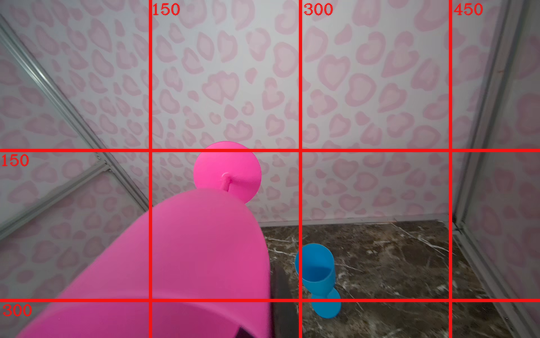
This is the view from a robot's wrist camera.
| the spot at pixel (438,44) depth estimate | 15 inches |
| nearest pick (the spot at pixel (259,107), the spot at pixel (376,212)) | The spot at pixel (259,107) |
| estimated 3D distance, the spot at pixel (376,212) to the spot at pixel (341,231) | 5 inches |
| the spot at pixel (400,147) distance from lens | 20 inches |
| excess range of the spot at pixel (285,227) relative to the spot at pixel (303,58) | 10 inches |
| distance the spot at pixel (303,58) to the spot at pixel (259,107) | 6 inches |
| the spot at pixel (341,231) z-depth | 25 inches |
